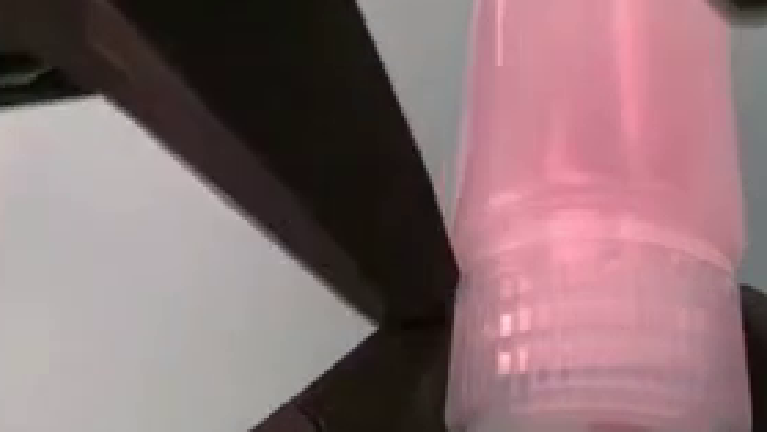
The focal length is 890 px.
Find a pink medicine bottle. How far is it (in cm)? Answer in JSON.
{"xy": [592, 141], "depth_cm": 9.6}
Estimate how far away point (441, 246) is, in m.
0.102
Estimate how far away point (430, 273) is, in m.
0.099
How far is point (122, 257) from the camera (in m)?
0.268
